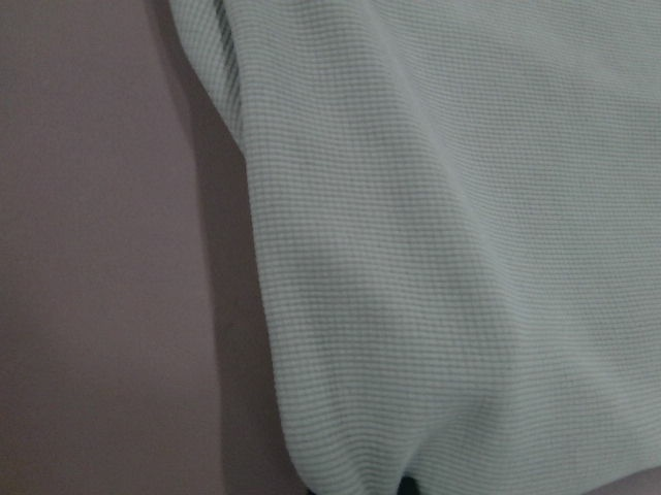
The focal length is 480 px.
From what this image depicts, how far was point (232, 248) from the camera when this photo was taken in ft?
0.497

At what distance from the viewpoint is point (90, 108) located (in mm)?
141

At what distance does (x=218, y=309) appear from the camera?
0.489ft

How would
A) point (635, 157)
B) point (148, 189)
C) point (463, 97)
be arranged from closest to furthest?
point (148, 189)
point (463, 97)
point (635, 157)

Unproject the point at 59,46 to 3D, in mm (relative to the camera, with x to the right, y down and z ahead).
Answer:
(-80, -60, 141)

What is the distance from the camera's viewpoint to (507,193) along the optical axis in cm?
17.3

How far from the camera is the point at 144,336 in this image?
0.143 metres

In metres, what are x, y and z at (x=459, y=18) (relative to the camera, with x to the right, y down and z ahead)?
(0.047, -0.085, 0.176)

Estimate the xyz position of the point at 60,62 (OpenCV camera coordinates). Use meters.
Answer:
(-0.079, -0.055, 0.140)

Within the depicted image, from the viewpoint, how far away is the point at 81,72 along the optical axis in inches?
5.58

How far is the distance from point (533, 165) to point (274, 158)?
10.2cm

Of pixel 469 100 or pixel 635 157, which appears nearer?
pixel 469 100

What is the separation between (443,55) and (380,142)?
5.7 centimetres

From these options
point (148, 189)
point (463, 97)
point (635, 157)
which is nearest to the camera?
point (148, 189)

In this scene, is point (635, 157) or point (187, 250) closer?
point (187, 250)

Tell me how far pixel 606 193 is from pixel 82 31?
19.3 centimetres

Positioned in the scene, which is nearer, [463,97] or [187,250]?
[187,250]

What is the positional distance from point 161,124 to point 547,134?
5.47 inches

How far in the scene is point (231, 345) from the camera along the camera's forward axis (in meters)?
0.149

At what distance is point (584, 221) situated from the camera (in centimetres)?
18.3

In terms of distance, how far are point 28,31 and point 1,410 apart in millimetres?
108

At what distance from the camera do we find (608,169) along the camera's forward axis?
19.0 cm
